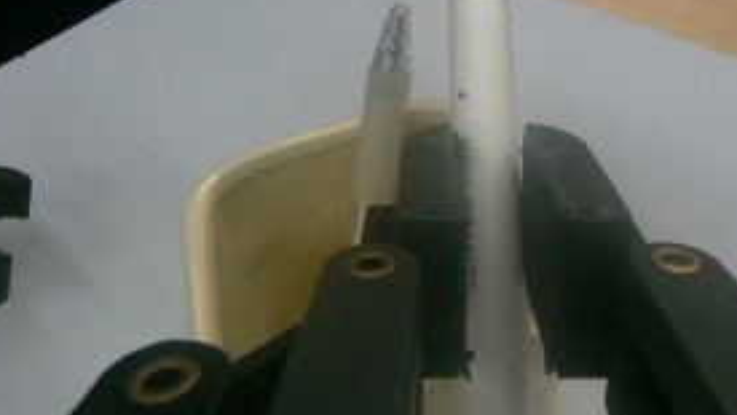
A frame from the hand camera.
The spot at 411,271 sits 7.2 cm from the camera.
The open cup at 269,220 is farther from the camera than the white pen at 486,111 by 8.1 cm.
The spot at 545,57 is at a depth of 32.8 cm.
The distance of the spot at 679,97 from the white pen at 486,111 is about 24.0 cm.
